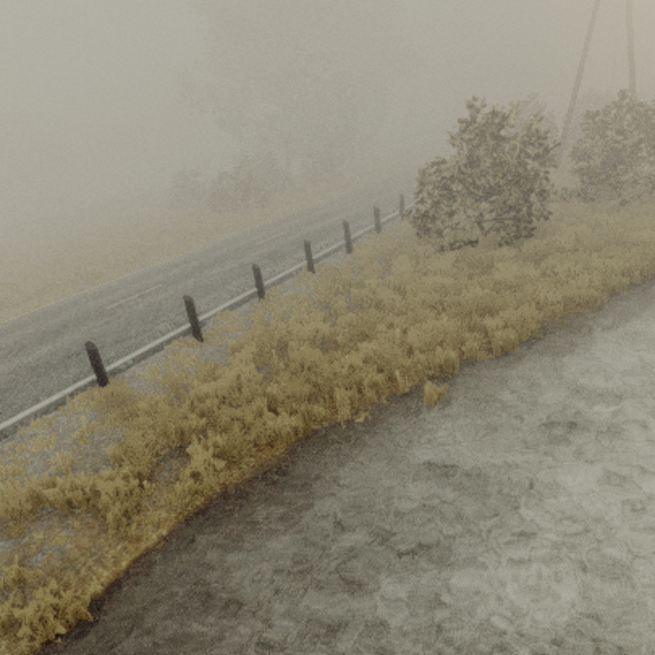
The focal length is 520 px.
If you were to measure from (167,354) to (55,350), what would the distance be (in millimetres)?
2836

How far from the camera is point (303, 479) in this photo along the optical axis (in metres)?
6.42

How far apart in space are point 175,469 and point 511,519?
13.8ft

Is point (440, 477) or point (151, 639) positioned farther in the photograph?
point (440, 477)

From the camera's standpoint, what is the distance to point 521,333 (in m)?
9.38

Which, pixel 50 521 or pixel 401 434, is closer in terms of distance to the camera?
pixel 50 521

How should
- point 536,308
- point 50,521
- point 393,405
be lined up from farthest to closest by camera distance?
point 536,308 → point 393,405 → point 50,521

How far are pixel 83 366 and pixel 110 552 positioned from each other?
5751mm

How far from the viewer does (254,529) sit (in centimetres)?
565

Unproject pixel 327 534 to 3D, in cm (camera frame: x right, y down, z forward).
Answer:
(-1, 227, 549)

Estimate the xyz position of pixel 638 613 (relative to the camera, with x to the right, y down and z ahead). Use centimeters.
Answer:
(257, 239, 428)

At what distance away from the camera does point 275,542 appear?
5.44 meters

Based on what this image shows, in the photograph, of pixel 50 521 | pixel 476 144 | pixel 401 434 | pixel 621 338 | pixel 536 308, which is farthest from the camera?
pixel 476 144

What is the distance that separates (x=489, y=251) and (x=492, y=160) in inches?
98.5

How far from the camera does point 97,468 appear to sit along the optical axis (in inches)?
271

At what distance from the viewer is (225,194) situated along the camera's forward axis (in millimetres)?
32760

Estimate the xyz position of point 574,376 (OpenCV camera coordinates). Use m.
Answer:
(3.75, 0.78, 8.12)

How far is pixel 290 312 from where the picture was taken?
11.6 meters

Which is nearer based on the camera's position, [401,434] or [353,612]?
[353,612]

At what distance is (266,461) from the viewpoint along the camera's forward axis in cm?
686

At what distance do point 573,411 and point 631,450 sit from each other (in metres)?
0.99
